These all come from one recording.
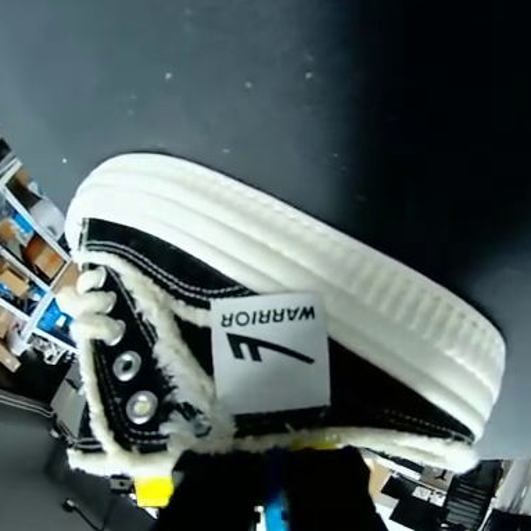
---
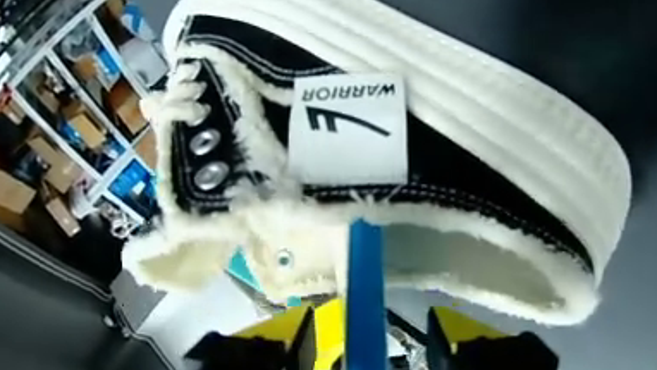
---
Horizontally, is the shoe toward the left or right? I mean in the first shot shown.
left

